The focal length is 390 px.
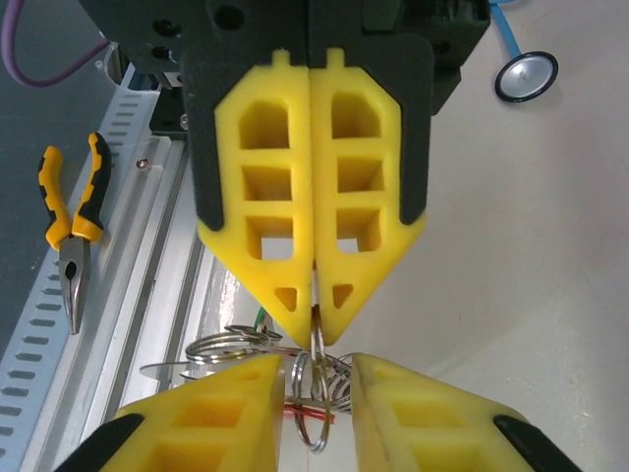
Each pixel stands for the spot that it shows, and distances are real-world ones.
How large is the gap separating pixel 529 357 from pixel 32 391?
1.011ft

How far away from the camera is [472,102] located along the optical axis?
321 mm

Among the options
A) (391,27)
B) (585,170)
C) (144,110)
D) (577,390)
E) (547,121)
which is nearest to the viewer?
(391,27)

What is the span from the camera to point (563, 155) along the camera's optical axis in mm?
292

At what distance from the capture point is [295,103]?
0.080 m

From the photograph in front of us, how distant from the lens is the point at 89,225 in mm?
270

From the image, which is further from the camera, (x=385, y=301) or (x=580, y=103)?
(x=580, y=103)

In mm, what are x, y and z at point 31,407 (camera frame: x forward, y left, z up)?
(237, 174, -106)

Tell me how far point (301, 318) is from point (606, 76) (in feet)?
1.237

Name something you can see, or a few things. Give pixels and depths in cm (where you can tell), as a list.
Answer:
- flat silver key blade (169, 370): 24.2 cm
- red strip (307, 414)

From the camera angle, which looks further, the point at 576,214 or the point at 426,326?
the point at 576,214

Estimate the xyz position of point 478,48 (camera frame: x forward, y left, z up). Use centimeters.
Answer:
(34.8, -15.0, 17.0)

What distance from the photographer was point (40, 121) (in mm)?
337

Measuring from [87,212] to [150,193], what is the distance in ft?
0.152

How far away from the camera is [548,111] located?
1.022 feet

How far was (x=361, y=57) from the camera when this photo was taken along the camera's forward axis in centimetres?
8.0

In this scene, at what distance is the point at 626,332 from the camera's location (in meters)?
0.234

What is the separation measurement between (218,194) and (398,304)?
19.2 cm
